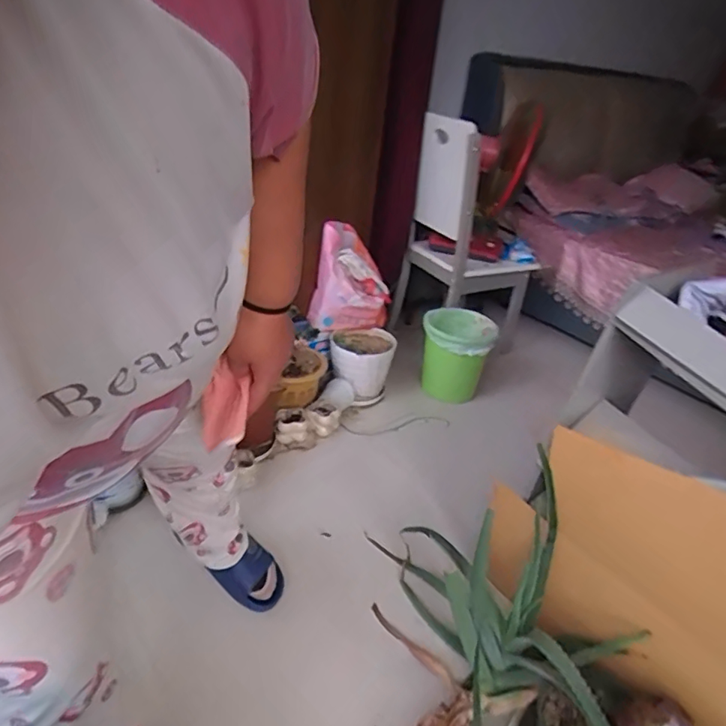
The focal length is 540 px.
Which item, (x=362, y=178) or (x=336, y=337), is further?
(x=362, y=178)

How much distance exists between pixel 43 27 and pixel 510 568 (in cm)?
124.2

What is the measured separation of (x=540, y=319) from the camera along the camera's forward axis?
100.79 inches

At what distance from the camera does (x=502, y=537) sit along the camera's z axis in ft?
3.925

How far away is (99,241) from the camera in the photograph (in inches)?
9.55

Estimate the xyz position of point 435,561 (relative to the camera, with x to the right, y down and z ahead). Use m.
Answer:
(0.168, 0.462, 1.253)

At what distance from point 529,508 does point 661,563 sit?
10.46 inches

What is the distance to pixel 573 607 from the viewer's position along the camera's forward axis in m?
1.042

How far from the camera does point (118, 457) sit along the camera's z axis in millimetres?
401

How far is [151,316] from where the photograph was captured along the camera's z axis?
281 mm

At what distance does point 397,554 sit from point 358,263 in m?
1.003

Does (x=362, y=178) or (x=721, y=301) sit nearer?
(x=721, y=301)

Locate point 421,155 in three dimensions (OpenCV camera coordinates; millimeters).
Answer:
(230, -808, 2099)

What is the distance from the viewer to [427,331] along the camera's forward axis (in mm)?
1908

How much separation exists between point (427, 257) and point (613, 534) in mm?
1483

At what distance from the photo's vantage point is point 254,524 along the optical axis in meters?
1.368

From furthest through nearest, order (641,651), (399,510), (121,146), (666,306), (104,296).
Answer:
(399,510), (641,651), (666,306), (104,296), (121,146)

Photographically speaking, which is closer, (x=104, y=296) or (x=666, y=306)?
(x=104, y=296)

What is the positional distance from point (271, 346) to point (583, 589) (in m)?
0.809

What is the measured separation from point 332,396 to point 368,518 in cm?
52.7

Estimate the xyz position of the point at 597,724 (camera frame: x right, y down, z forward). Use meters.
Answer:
(0.358, 0.552, 0.822)

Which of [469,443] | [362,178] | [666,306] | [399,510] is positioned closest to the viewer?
[666,306]

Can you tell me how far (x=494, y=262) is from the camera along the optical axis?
84.95 inches
